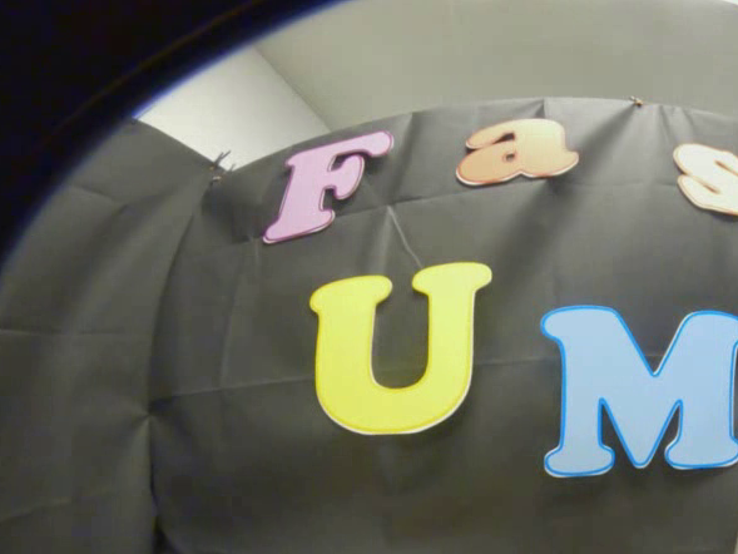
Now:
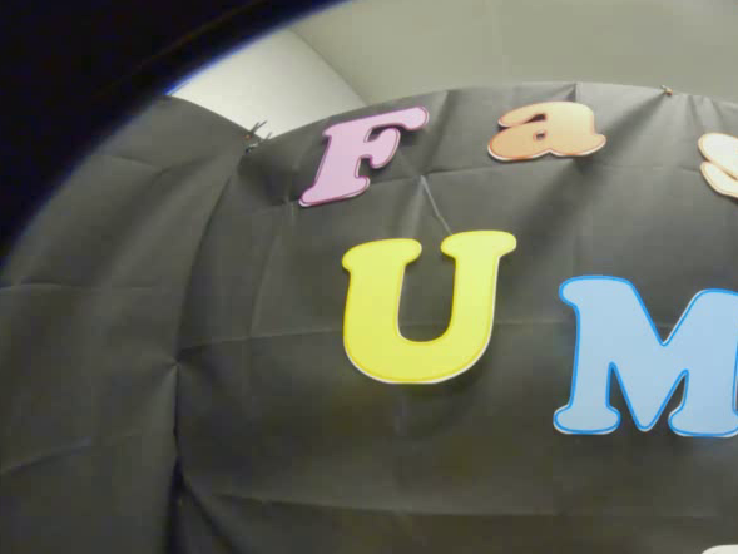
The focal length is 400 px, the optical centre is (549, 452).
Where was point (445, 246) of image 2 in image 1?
[416, 281]
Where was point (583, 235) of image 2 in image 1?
[561, 261]
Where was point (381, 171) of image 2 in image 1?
[346, 202]
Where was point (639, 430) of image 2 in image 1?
[635, 468]
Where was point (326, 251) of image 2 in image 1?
[293, 291]
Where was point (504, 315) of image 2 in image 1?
[484, 354]
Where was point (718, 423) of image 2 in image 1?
[716, 452]
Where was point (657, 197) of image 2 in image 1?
[635, 216]
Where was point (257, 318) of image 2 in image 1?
[226, 366]
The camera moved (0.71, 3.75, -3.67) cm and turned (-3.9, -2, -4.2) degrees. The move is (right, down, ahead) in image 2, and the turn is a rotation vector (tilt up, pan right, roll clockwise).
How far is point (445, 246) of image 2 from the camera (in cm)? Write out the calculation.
Match in image 1: (416, 281)
Lens distortion: too large to triangulate
Depth ≈ 60.2 cm
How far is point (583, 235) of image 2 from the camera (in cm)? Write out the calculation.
Match in image 1: (561, 261)
Lens distortion: too large to triangulate
Depth ≈ 58.5 cm
